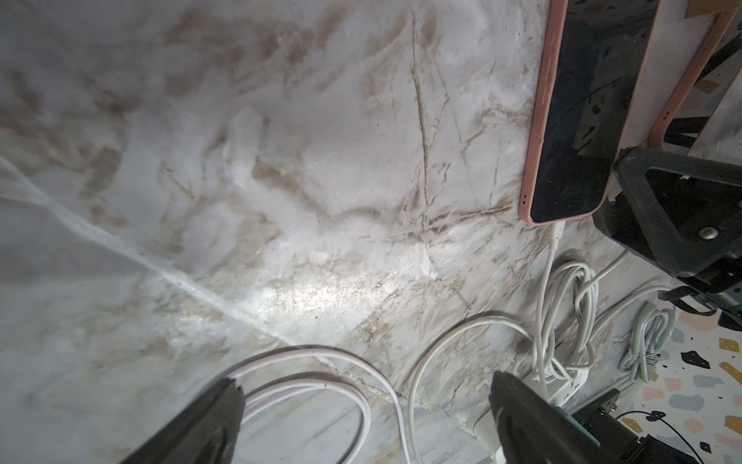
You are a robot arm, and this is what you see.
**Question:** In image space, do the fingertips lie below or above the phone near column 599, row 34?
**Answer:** The fingertips appear below the phone near column 599, row 34 in the image.

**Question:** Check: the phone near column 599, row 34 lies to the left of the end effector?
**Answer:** No.

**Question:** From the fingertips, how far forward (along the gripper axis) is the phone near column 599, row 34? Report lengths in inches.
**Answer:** Something like 5.4 inches.

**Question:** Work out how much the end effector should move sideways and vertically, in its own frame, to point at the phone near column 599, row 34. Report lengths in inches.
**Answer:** Move the gripper 5.7 inches right and 4.8 inches up.

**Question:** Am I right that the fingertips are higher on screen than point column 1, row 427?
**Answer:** Yes.

